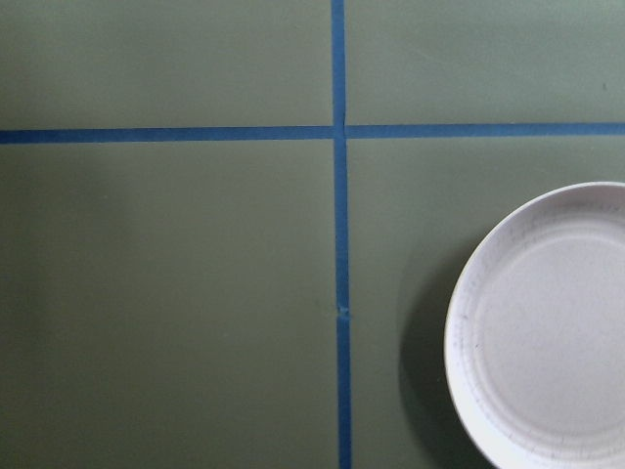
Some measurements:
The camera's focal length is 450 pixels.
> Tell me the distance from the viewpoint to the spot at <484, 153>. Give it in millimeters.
~348 millimeters
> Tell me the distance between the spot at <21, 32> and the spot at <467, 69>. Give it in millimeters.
~333 millimeters
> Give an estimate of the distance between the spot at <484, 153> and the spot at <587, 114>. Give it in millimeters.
~87 millimeters
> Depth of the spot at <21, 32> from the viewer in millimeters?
~334 millimeters
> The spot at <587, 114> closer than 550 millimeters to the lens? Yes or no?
yes
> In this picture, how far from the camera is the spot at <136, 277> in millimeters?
~337 millimeters
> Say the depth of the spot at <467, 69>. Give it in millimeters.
~347 millimeters
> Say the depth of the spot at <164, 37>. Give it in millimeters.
~338 millimeters
